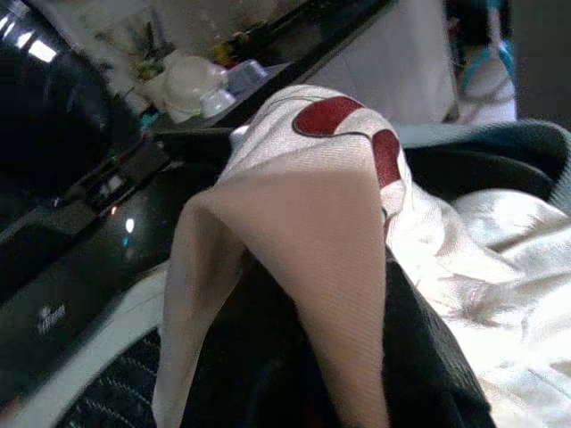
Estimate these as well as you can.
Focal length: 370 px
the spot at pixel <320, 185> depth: 2.5 in
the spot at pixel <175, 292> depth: 3.2 in
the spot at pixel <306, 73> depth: 39.4 in
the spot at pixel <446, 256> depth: 4.4 in
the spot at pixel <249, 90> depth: 37.1 in
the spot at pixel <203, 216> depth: 2.9 in
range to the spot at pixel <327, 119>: 4.0 in
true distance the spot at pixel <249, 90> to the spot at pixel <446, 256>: 35.9 in
